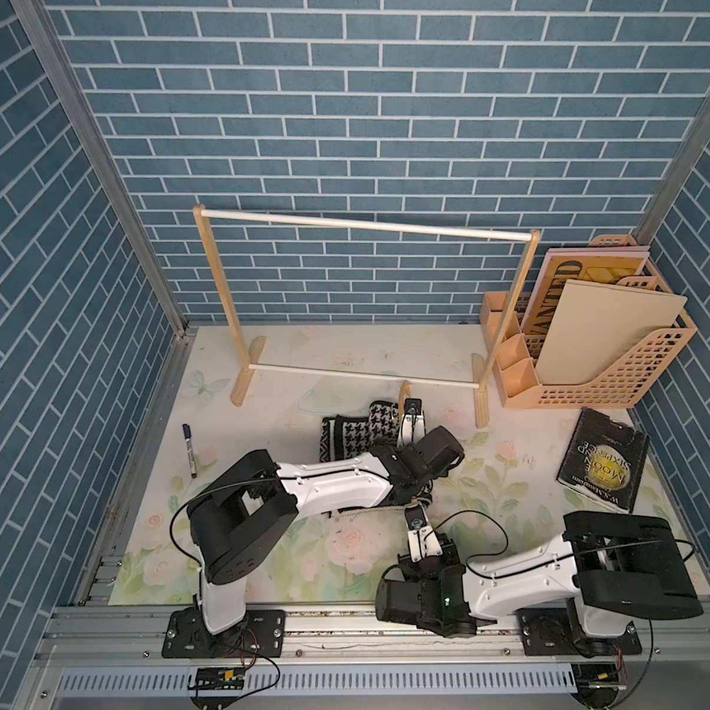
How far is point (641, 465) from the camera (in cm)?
95.2
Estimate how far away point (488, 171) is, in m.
0.932
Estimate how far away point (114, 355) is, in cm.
95.5
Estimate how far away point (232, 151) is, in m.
0.903
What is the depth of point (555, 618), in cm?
76.4
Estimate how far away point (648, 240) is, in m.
1.033
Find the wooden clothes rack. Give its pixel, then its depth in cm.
(251, 357), 112.0 cm
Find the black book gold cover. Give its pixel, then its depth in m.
(604, 458), 0.957 m
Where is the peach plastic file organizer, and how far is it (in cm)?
(599, 335), 95.4 cm
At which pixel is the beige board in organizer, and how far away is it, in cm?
(597, 319), 92.8 cm
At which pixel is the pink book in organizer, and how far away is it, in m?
(560, 265), 0.969 m
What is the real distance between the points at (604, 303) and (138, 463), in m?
1.081
